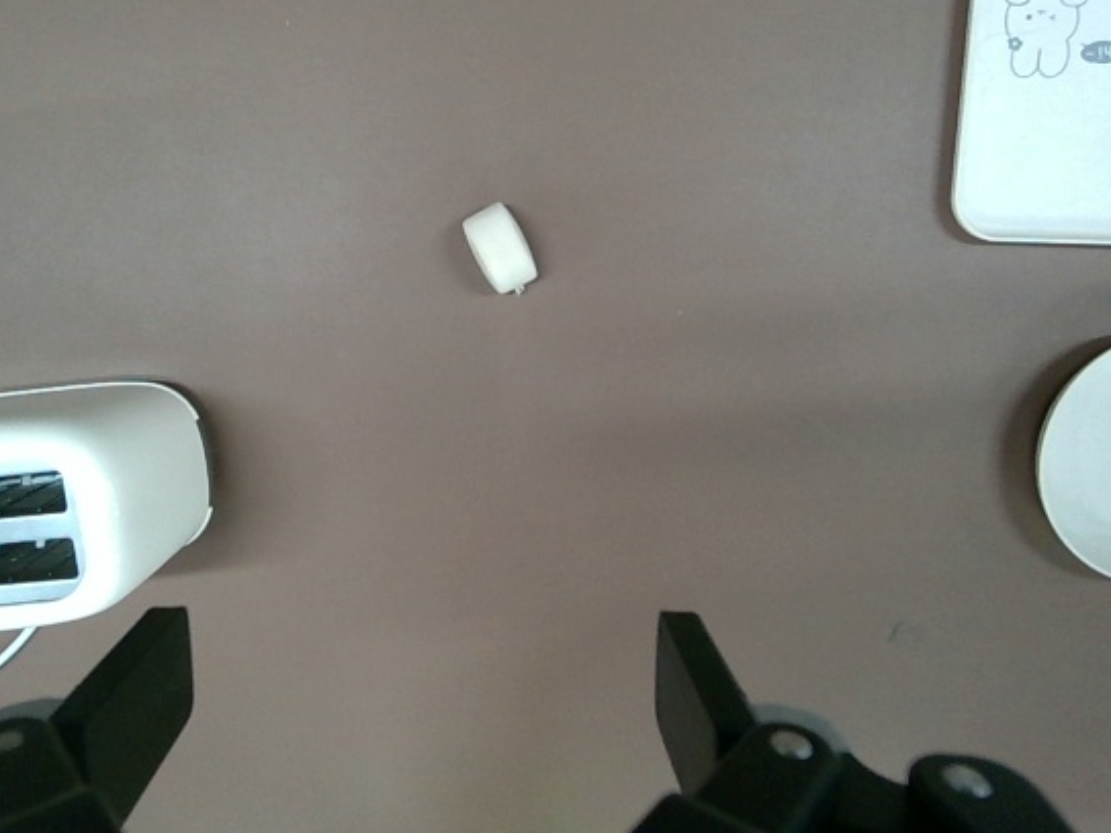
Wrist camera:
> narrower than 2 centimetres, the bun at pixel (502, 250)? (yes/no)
no
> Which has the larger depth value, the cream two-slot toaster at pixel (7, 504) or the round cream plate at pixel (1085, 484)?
The round cream plate, it's more distant.
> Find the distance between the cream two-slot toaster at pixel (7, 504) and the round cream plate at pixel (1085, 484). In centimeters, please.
The distance is about 78.4 centimetres.
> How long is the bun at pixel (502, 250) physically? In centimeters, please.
It's 6.3 centimetres long.
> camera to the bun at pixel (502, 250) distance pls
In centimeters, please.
Around 56.1 centimetres.
